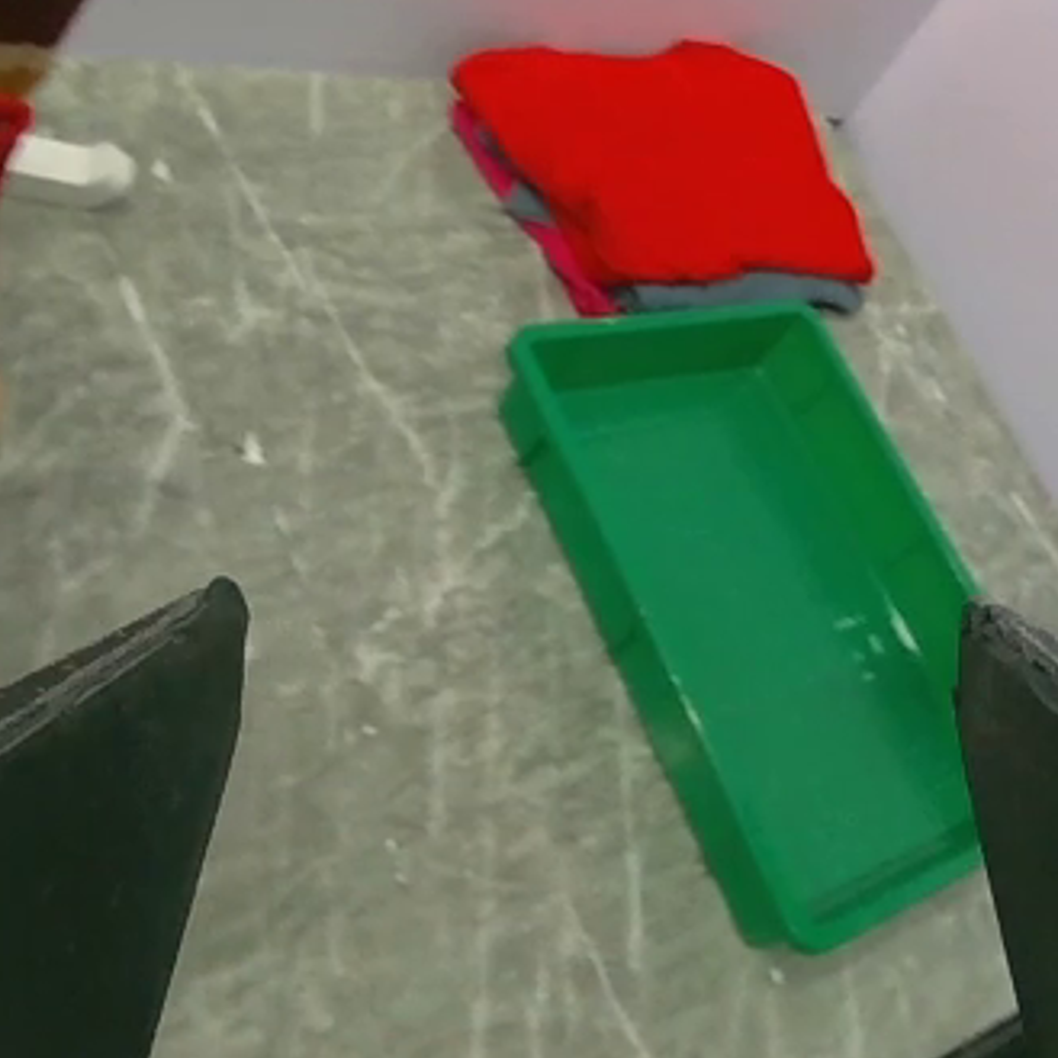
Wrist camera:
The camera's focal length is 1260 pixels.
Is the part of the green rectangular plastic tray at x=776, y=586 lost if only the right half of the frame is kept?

no

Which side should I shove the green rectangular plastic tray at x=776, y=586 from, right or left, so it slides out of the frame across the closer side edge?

left

